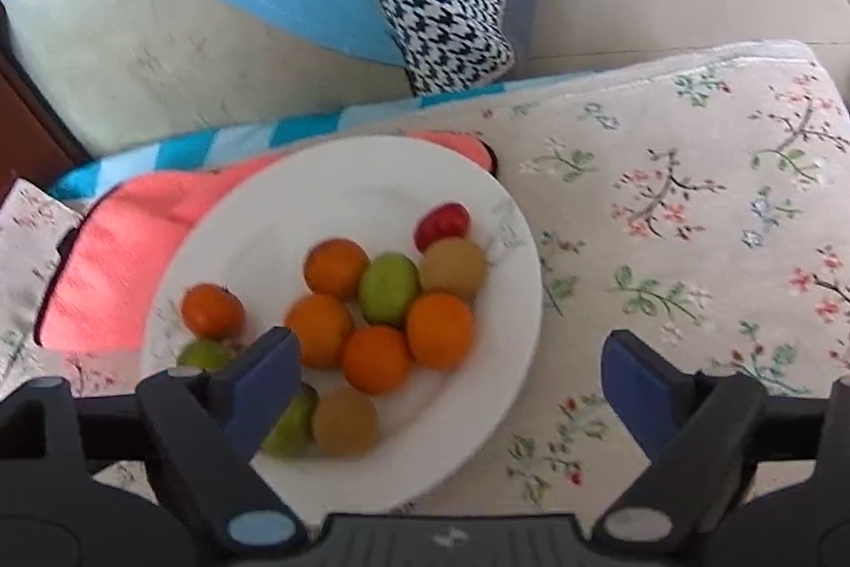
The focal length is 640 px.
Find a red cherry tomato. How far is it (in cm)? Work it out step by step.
Position in the image: (446, 222)
Opposite edges: (414, 236), (468, 214)
Size in pixels = √((468 − 414)² + (236 − 214)²) = 58 px
Actual size ≈ 2.7 cm
Distance = focal length × actual size ÷ size in pixels = 640 × 2.7 ÷ 58 = 29.8 cm
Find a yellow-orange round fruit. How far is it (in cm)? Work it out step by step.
Position in the image: (321, 323)
Opposite edges: (306, 295), (338, 363)
Size in pixels = √((338 − 306)² + (363 − 295)²) = 75 px
Actual size ≈ 3.2 cm
Distance = focal length × actual size ÷ size in pixels = 640 × 3.2 ÷ 75 = 27.3 cm
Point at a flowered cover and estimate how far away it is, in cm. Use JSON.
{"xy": [698, 198], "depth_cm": 29.4}
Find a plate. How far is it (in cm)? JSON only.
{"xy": [369, 187], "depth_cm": 33.7}
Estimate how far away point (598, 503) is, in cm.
21.5
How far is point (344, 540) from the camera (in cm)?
5.4
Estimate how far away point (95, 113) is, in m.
0.49
